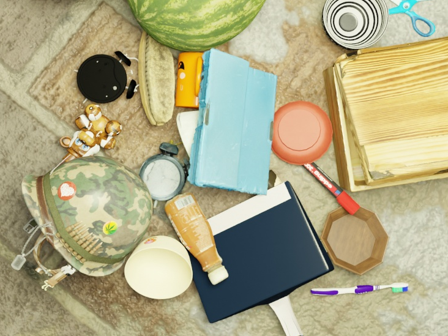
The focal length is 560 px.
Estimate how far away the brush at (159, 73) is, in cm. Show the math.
Edge pixels: (155, 40), (155, 125)
Physical span parallel to the image plane ≈ 15.6 cm
Span in the image = 125 - 40 = 85 px
Distance = focal length · physical span / span in the image = 560 · 15.6 / 85 = 102.8 cm
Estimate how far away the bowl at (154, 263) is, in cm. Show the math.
Edge pixels: (124, 268), (192, 268)
Physical span parallel to the image plane ≈ 12.2 cm
Span in the image = 192 - 124 = 68 px
Distance = focal length · physical span / span in the image = 560 · 12.2 / 68 = 100.5 cm
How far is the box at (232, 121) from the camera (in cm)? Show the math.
Edge pixels: (244, 59), (226, 189)
Physical span parallel to the image plane ≈ 22.8 cm
Span in the image = √((244 - 226)² + (189 - 59)²) = 131 px
Distance = focal length · physical span / span in the image = 560 · 22.8 / 131 = 97.5 cm
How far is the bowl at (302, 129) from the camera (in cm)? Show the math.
Edge pixels: (301, 100), (301, 165)
Physical span parallel to the image plane ≈ 12.0 cm
Span in the image = 165 - 100 = 65 px
Distance = focal length · physical span / span in the image = 560 · 12.0 / 65 = 103.4 cm
